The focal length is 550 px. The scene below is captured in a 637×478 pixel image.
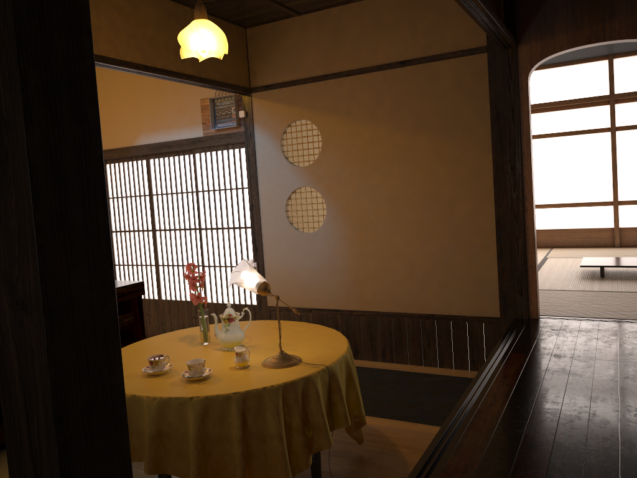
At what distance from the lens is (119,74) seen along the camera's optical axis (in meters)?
5.90

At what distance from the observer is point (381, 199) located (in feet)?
15.1

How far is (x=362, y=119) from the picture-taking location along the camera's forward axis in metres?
4.62

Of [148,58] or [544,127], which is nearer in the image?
[148,58]

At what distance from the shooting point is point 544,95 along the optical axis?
11668 millimetres

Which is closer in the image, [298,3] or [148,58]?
[148,58]

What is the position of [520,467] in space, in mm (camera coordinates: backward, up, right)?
(-2042, -903, 750)

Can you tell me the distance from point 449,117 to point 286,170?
5.06ft

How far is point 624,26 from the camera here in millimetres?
3679

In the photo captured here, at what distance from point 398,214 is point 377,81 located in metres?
1.11

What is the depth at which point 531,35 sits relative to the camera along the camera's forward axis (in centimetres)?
395

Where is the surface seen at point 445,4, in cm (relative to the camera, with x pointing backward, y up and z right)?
(-422, 167, 97)

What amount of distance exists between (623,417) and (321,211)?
439 centimetres

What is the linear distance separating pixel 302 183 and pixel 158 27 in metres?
1.73

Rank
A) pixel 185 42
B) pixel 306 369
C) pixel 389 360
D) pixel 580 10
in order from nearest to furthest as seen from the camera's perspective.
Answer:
1. pixel 306 369
2. pixel 580 10
3. pixel 185 42
4. pixel 389 360

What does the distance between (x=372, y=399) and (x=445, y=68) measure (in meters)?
2.54

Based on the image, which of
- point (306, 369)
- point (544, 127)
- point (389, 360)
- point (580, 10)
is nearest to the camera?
point (306, 369)

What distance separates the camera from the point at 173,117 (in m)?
5.60

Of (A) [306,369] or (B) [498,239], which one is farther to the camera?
(B) [498,239]

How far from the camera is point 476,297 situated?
170 inches

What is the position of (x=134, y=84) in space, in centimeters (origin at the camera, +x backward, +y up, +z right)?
(-581, 145, -194)

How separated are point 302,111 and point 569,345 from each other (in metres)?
2.85

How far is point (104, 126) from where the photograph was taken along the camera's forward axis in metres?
6.07
